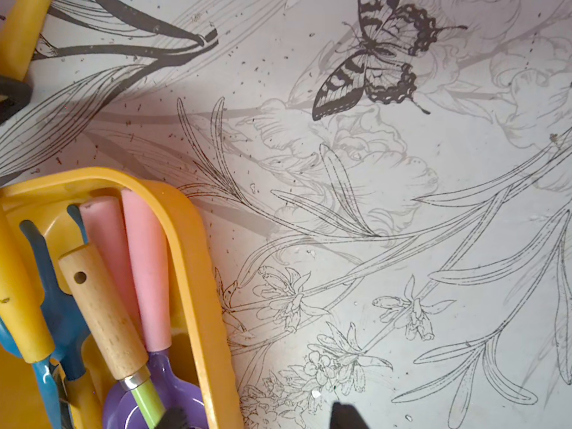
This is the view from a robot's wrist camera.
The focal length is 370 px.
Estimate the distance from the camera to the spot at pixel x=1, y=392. 23.6cm
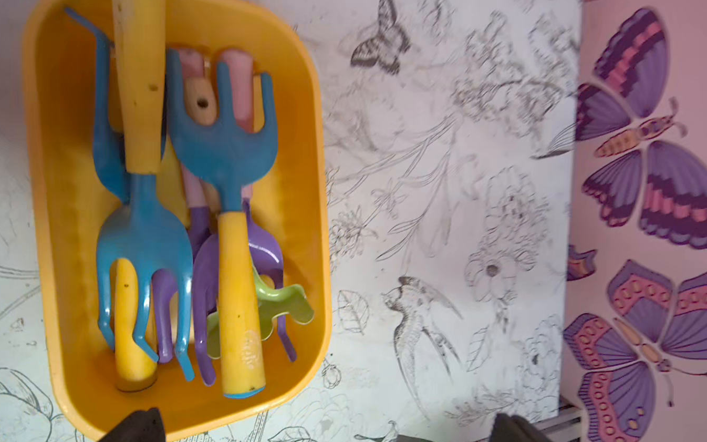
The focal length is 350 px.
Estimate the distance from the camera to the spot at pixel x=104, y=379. 21.2cm
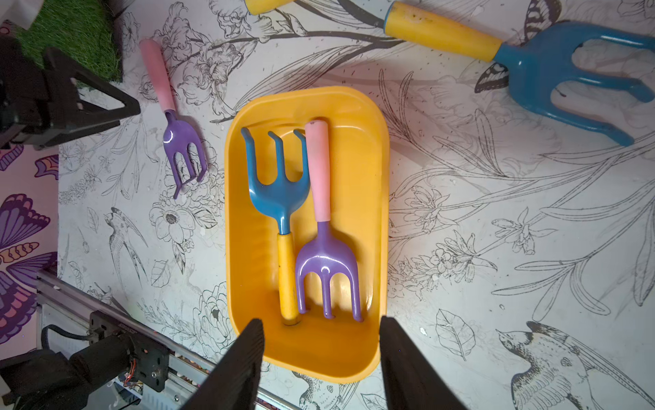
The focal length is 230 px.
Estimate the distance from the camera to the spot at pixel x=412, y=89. 23.3cm
